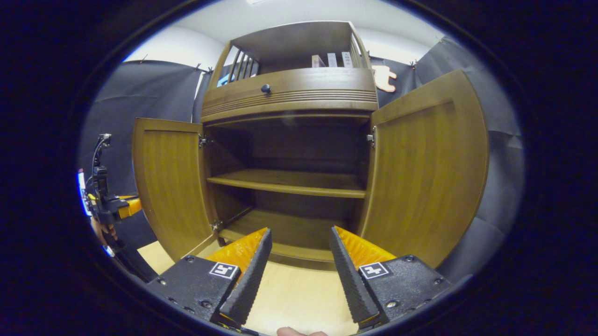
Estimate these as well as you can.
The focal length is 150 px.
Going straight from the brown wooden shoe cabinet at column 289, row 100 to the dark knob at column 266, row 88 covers 7.8 centimetres.
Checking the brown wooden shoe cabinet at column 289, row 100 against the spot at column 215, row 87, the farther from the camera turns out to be the spot at column 215, row 87.
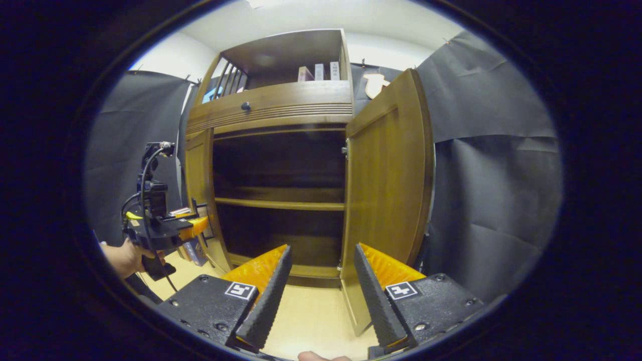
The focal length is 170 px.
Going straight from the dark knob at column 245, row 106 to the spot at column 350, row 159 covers 31.5 centimetres.
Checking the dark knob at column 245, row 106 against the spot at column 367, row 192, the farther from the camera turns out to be the dark knob at column 245, row 106.
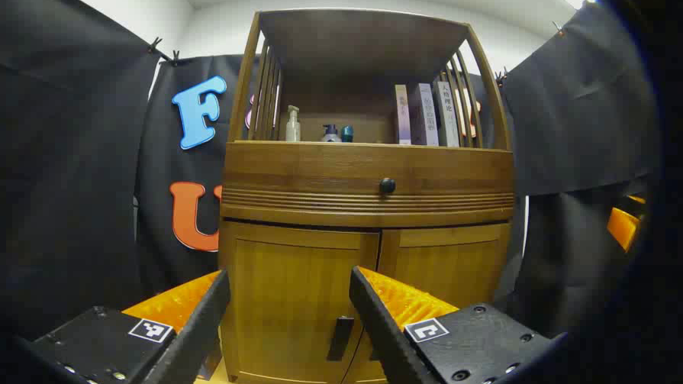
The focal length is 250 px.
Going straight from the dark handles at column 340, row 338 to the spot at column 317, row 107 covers 70.4 centimetres.
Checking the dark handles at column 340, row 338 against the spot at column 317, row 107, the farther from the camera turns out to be the spot at column 317, row 107.
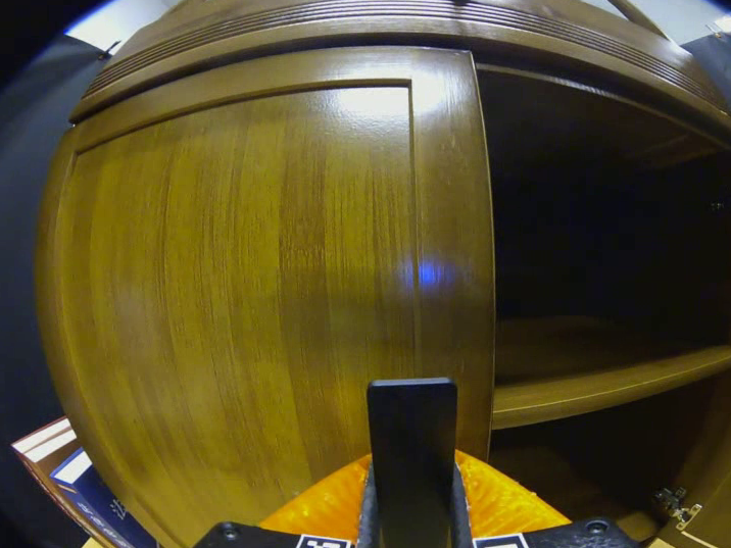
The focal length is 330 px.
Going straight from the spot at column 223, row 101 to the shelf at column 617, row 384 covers 27.2 centimetres.
